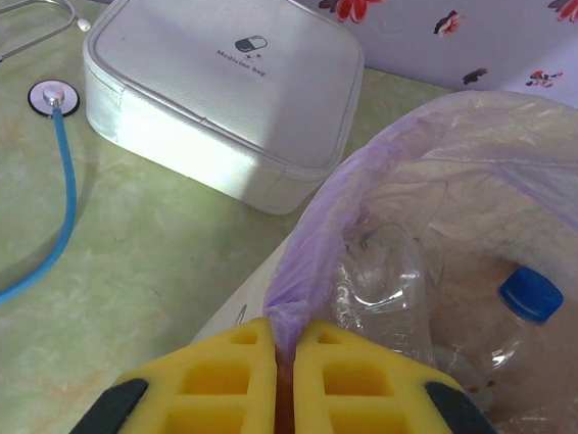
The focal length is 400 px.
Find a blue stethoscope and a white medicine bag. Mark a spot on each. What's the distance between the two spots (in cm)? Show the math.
Blue stethoscope: pixel (68, 179), depth ≈ 36.7 cm
White medicine bag: pixel (224, 70), depth ≈ 38.4 cm
Offset across the image ≈ 17.5 cm
Depth offset = 38.4 - 36.7 = 1.7 cm
Distance = √(offset across the image² + depth offset²) = √(17.5² + 1.7²) = 17.6 cm
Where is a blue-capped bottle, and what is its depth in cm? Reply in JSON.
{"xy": [527, 296], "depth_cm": 21.5}
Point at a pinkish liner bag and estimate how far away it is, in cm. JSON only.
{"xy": [310, 251], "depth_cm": 10.0}
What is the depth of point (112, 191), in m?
0.39
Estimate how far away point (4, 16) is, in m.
0.42
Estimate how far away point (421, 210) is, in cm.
19.8
